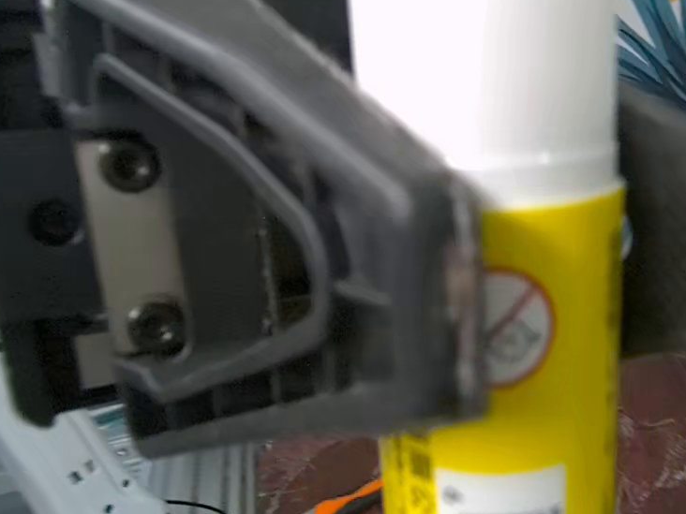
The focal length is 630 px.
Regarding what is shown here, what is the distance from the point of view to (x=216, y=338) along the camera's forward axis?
0.093 meters

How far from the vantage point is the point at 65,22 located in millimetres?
88

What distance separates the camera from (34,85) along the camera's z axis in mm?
111

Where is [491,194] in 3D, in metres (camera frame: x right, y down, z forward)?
(0.011, -0.004, 0.045)

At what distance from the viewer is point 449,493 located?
51 mm

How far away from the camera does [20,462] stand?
44.3 cm

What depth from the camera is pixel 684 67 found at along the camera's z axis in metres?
0.707

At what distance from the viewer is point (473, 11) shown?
0.044m

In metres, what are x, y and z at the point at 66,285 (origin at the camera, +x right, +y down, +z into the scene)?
(-0.040, 0.004, 0.110)

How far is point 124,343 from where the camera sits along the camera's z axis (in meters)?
0.099

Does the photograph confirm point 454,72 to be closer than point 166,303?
Yes

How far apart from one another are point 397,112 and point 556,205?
14 millimetres

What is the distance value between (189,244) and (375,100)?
0.154 ft

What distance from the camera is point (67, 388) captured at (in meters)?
0.118

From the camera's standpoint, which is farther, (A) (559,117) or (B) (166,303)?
(B) (166,303)

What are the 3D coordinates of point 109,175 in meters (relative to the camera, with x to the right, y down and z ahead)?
(-0.029, -0.010, 0.095)

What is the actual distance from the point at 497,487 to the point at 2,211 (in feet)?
0.286
